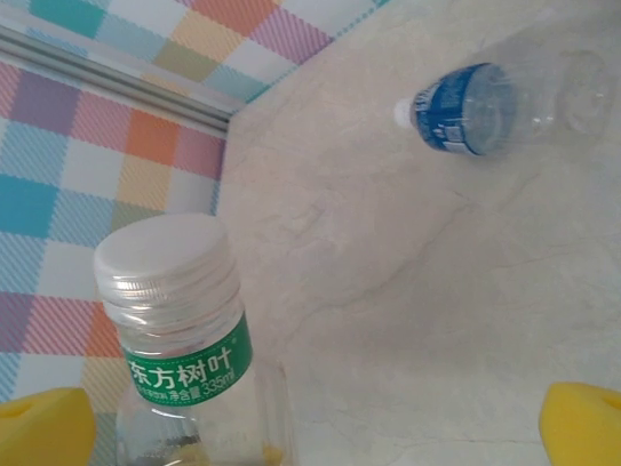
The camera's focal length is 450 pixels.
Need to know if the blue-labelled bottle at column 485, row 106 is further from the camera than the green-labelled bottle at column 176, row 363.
Yes.

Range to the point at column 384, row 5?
About 20.6 inches.

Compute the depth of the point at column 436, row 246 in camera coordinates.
About 15.3 inches.

